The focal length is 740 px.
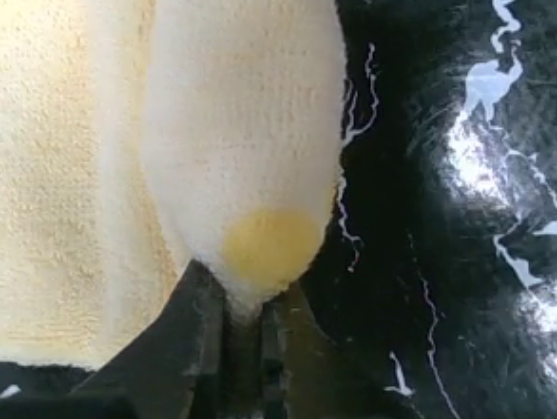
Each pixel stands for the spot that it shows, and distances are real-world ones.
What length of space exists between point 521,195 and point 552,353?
3.6cm

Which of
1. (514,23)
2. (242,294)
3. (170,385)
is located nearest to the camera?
(170,385)

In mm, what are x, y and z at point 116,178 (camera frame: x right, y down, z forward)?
(-36, -7, 162)

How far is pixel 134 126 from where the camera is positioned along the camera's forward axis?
0.517 feet

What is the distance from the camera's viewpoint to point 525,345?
166 millimetres

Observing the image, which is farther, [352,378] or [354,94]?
[354,94]

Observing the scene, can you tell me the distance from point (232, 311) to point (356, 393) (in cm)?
4.6

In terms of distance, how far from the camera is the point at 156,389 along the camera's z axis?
8.5 cm

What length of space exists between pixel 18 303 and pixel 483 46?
0.118 m

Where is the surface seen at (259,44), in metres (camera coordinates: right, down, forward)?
(-0.004, -0.030, 0.133)

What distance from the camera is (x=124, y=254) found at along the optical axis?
166mm

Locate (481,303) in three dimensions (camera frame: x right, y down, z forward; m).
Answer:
(0.045, 0.021, 0.166)

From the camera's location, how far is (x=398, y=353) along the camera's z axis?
17.0cm

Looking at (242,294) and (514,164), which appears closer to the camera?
(242,294)

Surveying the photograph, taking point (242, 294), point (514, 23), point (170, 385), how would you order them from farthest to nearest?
point (514, 23) → point (242, 294) → point (170, 385)

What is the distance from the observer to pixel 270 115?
0.131 m

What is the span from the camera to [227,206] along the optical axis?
13.1 cm

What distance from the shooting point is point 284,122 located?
131 millimetres

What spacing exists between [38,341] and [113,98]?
6.0cm

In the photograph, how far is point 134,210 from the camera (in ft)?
0.535

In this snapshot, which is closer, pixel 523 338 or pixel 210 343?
pixel 210 343

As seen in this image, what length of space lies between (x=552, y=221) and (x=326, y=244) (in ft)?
0.161
